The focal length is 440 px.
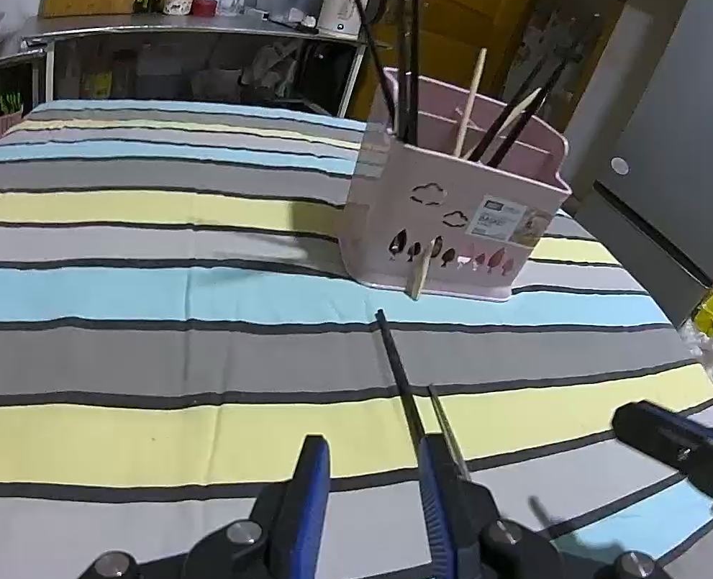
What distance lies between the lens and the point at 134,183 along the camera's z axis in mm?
340

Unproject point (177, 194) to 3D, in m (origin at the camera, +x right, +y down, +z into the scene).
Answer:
(-0.149, -0.081, 0.343)

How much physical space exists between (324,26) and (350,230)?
1.263m

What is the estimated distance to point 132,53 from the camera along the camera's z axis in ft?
3.956

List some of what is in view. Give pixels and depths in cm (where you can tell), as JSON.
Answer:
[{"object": "grey fridge", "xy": [702, 142], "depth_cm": 89.6}, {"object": "striped tablecloth", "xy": [126, 344], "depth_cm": 22.1}, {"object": "pink utensil holder", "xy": [450, 214], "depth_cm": 29.9}, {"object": "steel counter", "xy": [177, 31]}, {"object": "black chopstick", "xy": [397, 366], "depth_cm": 26.4}]

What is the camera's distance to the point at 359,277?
324 millimetres

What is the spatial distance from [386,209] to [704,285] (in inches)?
46.71

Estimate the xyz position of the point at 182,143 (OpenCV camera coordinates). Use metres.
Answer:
(-0.182, -0.156, 0.423)

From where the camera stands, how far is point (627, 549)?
0.648 ft

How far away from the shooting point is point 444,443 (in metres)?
0.112

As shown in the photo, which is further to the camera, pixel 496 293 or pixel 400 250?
pixel 496 293

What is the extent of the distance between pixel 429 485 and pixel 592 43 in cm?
427.4

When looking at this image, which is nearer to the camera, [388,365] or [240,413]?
[240,413]

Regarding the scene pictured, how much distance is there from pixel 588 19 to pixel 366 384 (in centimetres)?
408.0

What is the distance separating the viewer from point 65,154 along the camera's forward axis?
0.349 m

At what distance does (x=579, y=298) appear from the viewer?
395mm

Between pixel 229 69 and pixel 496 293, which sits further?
pixel 229 69

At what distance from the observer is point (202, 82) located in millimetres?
1428
